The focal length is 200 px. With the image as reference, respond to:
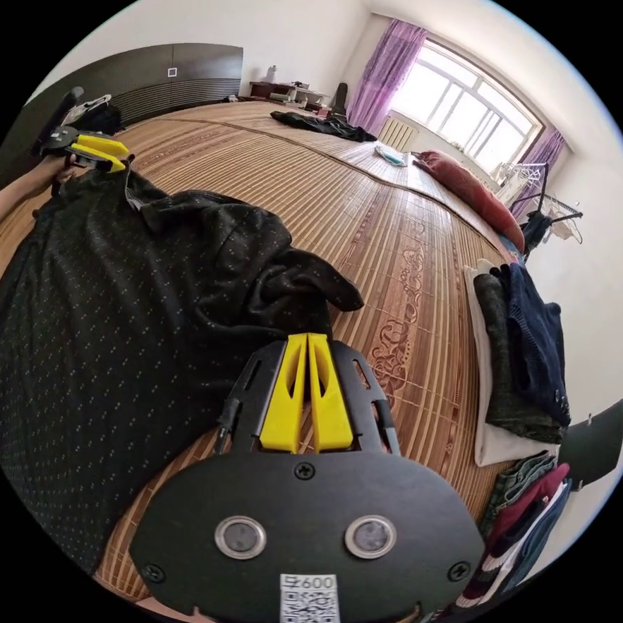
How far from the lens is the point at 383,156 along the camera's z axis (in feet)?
2.392

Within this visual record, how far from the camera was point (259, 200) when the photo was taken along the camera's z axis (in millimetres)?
307

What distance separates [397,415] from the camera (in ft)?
0.596

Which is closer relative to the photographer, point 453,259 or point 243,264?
point 243,264

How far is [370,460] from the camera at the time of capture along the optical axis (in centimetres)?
4.5

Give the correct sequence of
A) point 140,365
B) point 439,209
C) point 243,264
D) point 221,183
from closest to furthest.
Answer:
point 140,365 < point 243,264 < point 221,183 < point 439,209

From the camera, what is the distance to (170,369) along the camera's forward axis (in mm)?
154

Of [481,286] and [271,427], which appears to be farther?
[481,286]

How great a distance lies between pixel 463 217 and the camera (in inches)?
18.95

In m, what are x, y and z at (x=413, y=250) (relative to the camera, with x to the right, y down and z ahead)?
(0.190, -0.113, 0.333)

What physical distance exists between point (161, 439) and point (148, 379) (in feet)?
0.187

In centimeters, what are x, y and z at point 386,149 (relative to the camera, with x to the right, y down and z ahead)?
(42.5, -90.7, 85.0)

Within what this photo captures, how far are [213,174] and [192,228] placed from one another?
0.186 meters

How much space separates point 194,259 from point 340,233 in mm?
228

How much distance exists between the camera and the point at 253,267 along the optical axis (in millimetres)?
214

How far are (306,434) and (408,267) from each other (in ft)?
0.948

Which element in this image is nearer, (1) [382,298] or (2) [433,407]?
(2) [433,407]

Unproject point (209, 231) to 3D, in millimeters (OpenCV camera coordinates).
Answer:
(-136, -107, 232)

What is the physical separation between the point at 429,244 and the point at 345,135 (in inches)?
36.02

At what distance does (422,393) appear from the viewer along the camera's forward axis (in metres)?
0.197

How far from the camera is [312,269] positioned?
0.218m

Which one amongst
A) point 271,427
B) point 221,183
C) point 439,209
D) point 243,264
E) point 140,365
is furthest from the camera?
point 439,209

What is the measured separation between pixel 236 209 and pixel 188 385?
0.234 meters
